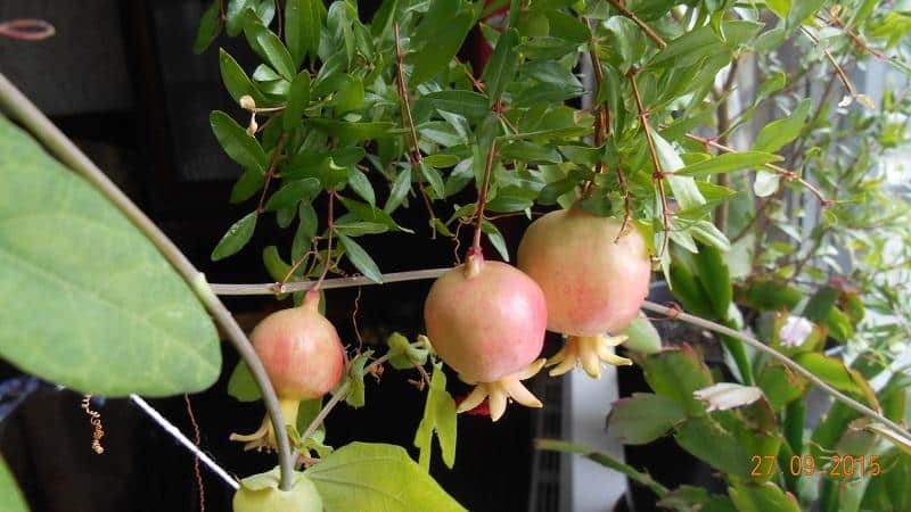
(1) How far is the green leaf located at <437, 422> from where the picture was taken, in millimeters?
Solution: 393
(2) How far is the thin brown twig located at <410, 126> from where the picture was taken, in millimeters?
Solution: 369
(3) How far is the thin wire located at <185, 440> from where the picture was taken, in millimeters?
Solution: 369
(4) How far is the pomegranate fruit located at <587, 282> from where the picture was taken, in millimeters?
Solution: 348
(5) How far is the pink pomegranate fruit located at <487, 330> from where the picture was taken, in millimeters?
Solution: 323
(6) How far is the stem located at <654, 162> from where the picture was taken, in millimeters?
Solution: 335
